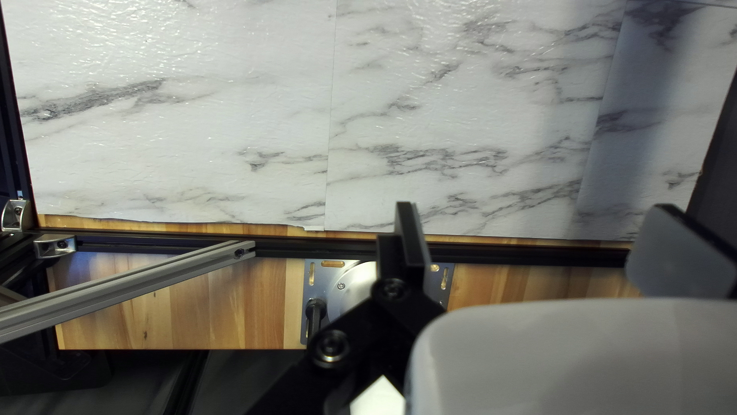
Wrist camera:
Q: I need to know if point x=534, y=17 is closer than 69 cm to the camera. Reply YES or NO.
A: YES
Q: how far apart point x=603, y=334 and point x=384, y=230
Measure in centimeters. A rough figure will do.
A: Straight line: 42 cm.
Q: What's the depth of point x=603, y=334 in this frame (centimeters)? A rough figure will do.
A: Maybe 7 cm.
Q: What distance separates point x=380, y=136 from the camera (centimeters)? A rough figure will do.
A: About 45 cm from the camera.
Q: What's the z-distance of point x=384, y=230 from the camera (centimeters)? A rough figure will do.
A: Maybe 49 cm.
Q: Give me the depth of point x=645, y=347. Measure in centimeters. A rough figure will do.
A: Looks like 7 cm.
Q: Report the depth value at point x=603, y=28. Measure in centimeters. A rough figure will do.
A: 44 cm, roughly.
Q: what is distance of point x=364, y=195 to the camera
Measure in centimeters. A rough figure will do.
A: Depth: 47 cm.
